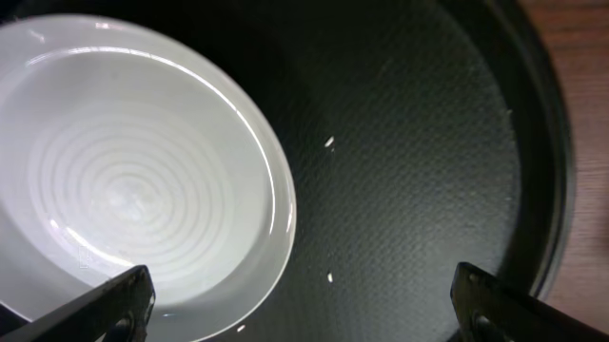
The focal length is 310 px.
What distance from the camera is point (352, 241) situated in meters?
0.191

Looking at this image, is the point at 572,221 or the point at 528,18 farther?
the point at 572,221

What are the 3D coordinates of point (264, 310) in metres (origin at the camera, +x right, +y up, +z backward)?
(-0.028, -0.093, -0.207)

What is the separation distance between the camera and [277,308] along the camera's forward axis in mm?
207

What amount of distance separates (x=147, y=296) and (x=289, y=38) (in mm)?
127

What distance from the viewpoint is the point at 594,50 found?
159 mm

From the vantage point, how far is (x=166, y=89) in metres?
0.157

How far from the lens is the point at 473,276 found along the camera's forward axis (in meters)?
0.084

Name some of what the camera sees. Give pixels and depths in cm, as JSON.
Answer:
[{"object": "round black tray", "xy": [428, 142], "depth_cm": 17.1}, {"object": "grey-white plate", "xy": [125, 180], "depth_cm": 16.8}]

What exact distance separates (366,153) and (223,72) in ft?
0.286

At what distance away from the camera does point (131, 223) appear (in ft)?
0.579

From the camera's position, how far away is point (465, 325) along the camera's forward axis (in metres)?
0.088

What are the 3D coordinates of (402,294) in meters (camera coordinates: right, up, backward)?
(0.064, -0.081, -0.204)

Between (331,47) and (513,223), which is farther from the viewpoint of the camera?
(513,223)

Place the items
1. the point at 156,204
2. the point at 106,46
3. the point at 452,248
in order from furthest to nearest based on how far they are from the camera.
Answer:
the point at 452,248
the point at 156,204
the point at 106,46

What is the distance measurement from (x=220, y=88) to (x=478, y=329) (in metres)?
0.144

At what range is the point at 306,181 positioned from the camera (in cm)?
17.8

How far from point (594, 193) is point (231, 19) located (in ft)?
0.758
